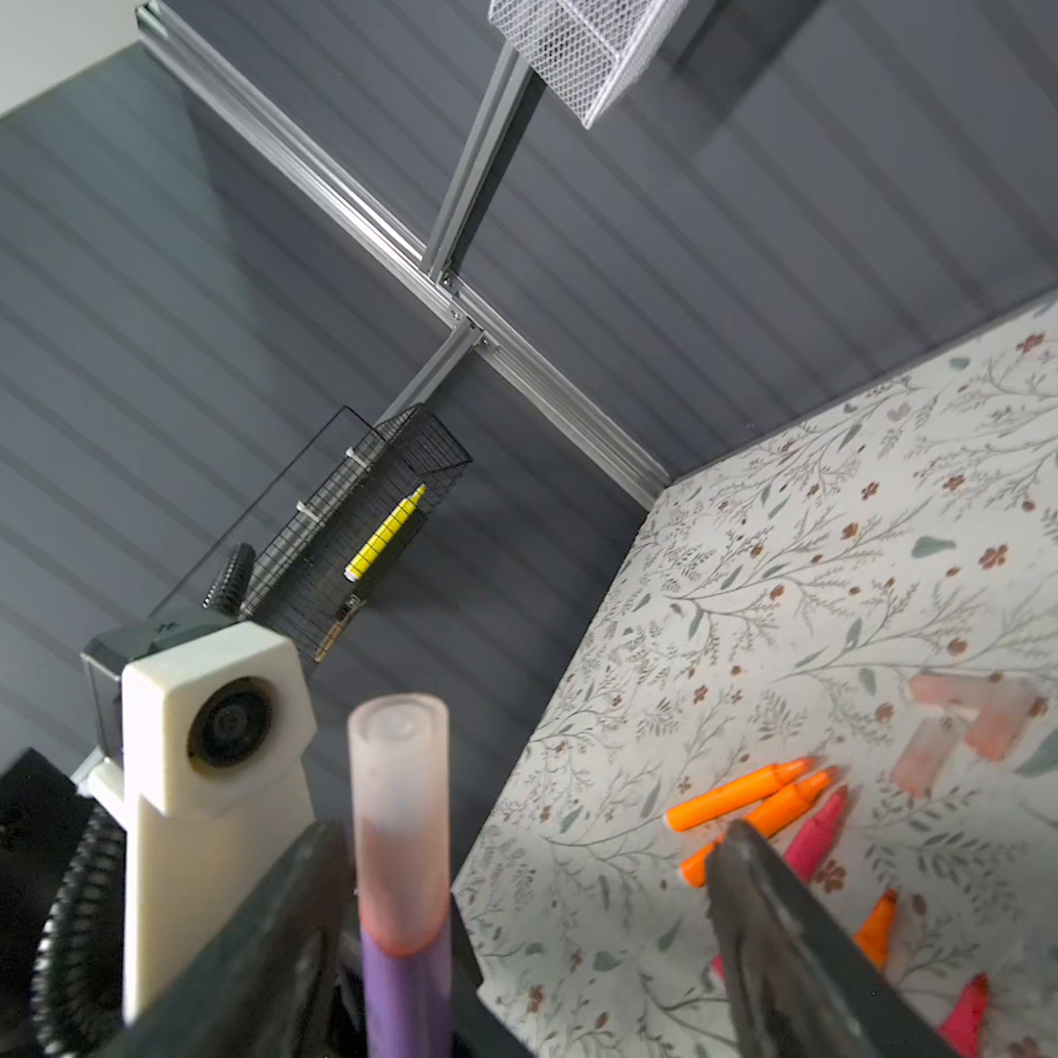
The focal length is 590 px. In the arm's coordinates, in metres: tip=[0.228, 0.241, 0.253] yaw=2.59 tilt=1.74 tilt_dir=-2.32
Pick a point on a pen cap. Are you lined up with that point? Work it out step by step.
Pen cap: at (413, 787)
Spot straight below the gripper: (525, 854)
Gap right in the picture: about 0.001 m
Gap up in the picture: about -0.005 m (measured parallel to the ground, though from here the point appears above the landing spot)
Picture right, in the arm's axes = (cos(yaw), sin(yaw)) = (cos(2.59), sin(2.59)) = (-0.852, 0.524)
Picture up, in the arm's axes = (-sin(yaw), cos(yaw)) = (-0.524, -0.852)
Move = gap right * picture right + gap up * picture up = 0.001 * (-0.852, 0.524) + (-0.005) * (-0.524, -0.852) = (0.002, 0.005) m
New position = tip + move = (0.228, 0.241) + (0.002, 0.005) = (0.230, 0.246) m
Length of the move = sqrt(0.002^2 + 0.005^2) = 0.005 m
Lined up (within 0.02 m)? 0.005 < 0.02, so yes
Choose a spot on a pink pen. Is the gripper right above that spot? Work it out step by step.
Pink pen: at (812, 843)
Spot straight below the gripper: (525, 854)
Gap right in the picture: about -0.018 m (measured parallel to the ground, though from here the point appears right of the landing spot)
Gap up in the picture: about 0.199 m
Picture right, in the arm's axes = (cos(yaw), sin(yaw)) = (cos(2.59), sin(2.59)) = (-0.852, 0.524)
Picture up, in the arm's axes = (-sin(yaw), cos(yaw)) = (-0.524, -0.852)
Move = gap right * picture right + gap up * picture up = -0.018 * (-0.852, 0.524) + 0.199 * (-0.524, -0.852) = (-0.089, -0.179) m
New position = tip + move = (0.228, 0.241) + (-0.089, -0.179) = (0.139, 0.062) m
Length of the move = sqrt((-0.089)^2 + (-0.179)^2) = 0.200 m
Lined up (within 0.02 m)? 0.200 >= 0.02, so no
